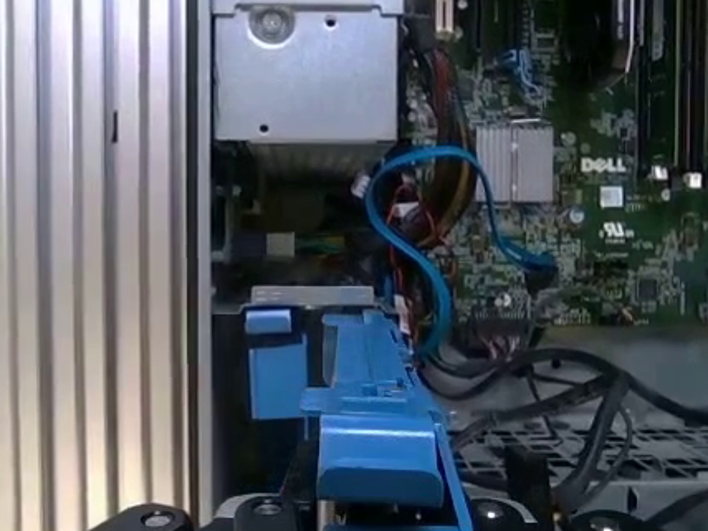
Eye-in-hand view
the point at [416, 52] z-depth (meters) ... 0.31
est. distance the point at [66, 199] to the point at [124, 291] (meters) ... 0.06
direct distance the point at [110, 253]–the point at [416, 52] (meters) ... 0.21
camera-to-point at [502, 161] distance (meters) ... 0.37
